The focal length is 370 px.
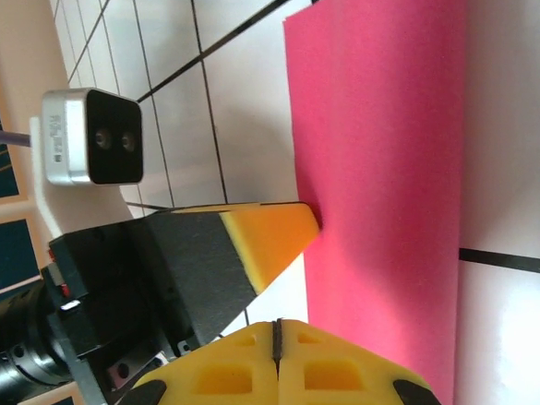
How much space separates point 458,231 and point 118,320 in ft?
0.409

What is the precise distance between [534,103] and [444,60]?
0.024 m

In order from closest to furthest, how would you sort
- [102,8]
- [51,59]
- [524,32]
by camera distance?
[524,32]
[102,8]
[51,59]

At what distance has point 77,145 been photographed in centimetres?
15.2

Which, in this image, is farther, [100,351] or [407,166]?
[100,351]

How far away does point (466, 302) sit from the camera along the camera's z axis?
0.113 meters

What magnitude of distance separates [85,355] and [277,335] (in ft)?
0.297

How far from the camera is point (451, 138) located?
0.329 feet

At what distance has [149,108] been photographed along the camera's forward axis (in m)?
0.313

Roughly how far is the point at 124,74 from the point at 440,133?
1.080ft

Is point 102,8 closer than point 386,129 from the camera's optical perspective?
No

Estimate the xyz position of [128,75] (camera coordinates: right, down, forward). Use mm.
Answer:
(-132, -119, 340)

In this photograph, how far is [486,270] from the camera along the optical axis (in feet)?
0.346

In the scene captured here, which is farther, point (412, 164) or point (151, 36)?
point (151, 36)

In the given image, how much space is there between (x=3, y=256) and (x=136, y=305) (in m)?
0.615

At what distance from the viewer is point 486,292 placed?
0.107 metres

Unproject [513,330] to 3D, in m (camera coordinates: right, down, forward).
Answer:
(0.070, 0.037, 0.102)

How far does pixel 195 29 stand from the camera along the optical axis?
0.217 metres

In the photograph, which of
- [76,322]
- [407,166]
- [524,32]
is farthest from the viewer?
[76,322]

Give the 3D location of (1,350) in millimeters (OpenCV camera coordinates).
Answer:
(-129, 71, 172)

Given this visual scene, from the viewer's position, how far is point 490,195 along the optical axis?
0.100m

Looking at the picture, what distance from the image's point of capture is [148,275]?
15.6cm

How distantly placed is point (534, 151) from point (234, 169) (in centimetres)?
15.2
